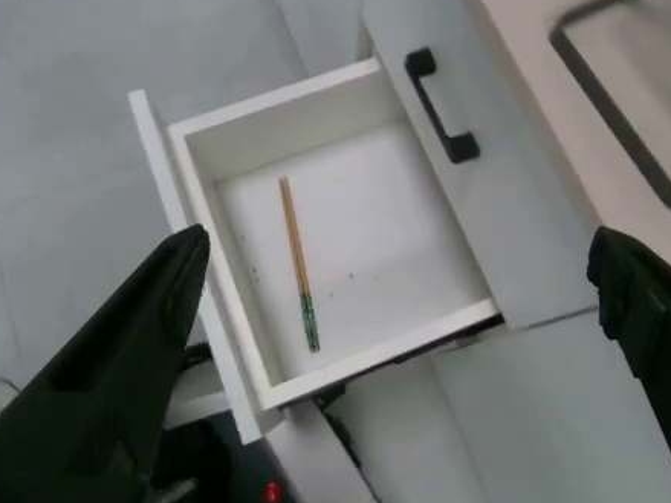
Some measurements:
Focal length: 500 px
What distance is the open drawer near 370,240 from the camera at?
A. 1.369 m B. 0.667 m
B.
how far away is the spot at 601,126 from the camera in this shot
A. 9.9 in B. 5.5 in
A.
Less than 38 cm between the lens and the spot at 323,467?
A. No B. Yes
A.
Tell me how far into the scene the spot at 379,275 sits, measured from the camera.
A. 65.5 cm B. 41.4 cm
A.
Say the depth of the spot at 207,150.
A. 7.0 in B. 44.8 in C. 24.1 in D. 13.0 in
C.
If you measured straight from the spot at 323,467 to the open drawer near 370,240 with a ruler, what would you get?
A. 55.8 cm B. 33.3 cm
B.
